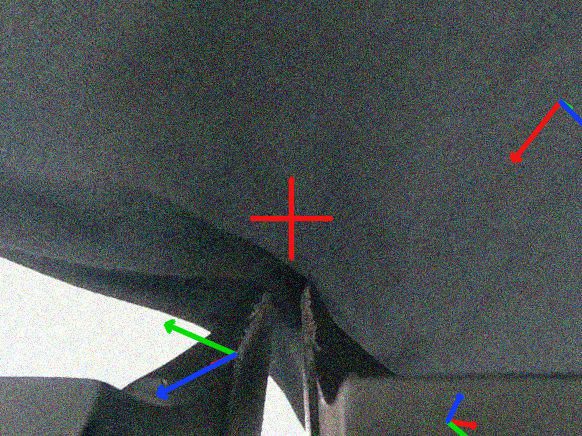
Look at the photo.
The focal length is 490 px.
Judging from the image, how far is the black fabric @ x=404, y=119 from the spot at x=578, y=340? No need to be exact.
13 centimeters

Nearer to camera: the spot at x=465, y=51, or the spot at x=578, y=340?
the spot at x=465, y=51

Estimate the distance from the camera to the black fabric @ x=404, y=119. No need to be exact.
12 centimeters

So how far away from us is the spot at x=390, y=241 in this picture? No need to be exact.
14 centimeters

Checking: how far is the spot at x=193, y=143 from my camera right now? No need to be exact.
12 centimeters

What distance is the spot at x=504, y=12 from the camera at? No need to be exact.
12 centimeters

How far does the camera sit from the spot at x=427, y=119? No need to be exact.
13 centimeters

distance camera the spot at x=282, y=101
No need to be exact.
12 centimeters

